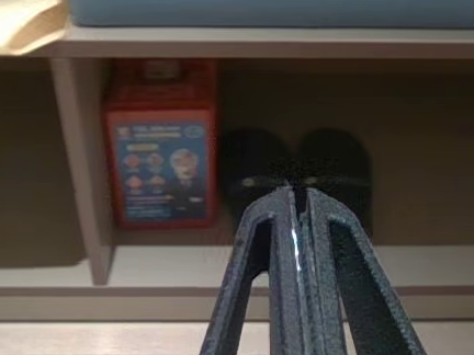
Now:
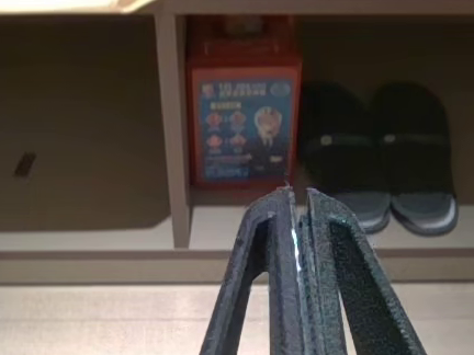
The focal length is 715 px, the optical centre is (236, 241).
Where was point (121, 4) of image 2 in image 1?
[12, 47]
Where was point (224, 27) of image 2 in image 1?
[143, 74]
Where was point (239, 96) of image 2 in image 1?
[155, 139]
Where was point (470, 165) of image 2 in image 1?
[390, 207]
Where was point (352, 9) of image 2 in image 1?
[239, 53]
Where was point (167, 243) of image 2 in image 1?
[87, 281]
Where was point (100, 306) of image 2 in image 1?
[22, 342]
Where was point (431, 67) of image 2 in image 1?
[360, 115]
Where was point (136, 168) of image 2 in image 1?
[65, 208]
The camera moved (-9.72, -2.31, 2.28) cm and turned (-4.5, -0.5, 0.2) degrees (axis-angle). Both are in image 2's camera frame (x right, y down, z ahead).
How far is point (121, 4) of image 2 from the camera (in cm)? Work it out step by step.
In image 1: (12, 47)
Lens distortion: small
Corrected for the turn = (12, 47) rotated by (4.5, 0.5, -0.2) degrees = (13, -13)
Shift in x = 13 - 121 = -108 px
Pixels from centre = 13 - 236 = -223 px
Depth = (focal length × move right - pixels from centre × move ahead) / shift = (715 × (-9.72) - (-223) × 2.28) / (-108) = (-6949.8 - (-508.44)) / (-108) = -6441.36 / (-108) = 59.6 cm
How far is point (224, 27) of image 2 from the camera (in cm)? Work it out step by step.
In image 1: (143, 74)
Lens distortion: small
Corrected for the turn = (143, 74) rotated by (4.5, 0.5, -0.2) degrees = (147, 14)
Shift in x = 147 - 224 = -77 px
Pixels from centre = 147 - 236 = -89 px
Depth = (focal length × move right - pixels from centre × move ahead) / shift = (715 × (-9.72) - (-89) × 2.28) / (-77) = (-6949.8 - (-202.92)) / (-77) = -6746.88 / (-77) = 87.6 cm
